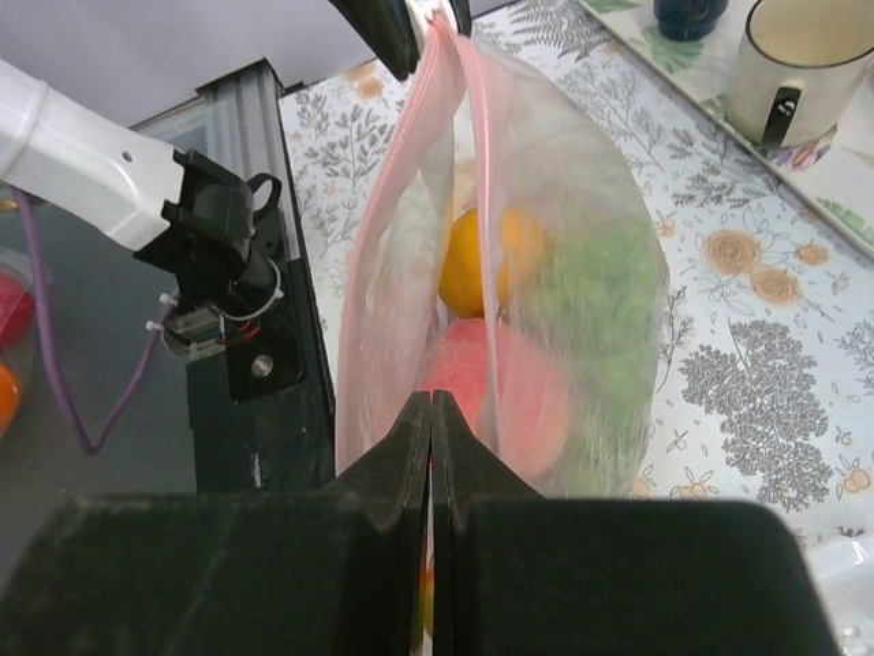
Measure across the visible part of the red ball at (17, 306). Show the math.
Physical span ≈ 6.5 cm
Edge pixels: (17, 278), (17, 343)
Span in the image = 343 - 278 = 65 px
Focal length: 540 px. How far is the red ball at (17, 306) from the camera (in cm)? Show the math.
Distance = focal length × physical span / span in the image = 540 × 6.5 / 65 = 54.0 cm
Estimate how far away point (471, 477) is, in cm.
8.6
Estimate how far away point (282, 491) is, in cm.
42.0
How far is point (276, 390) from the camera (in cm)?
45.7
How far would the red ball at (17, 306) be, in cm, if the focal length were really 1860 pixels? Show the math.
Distance = focal length × physical span / span in the image = 1860 × 6.5 / 65 = 186.0 cm
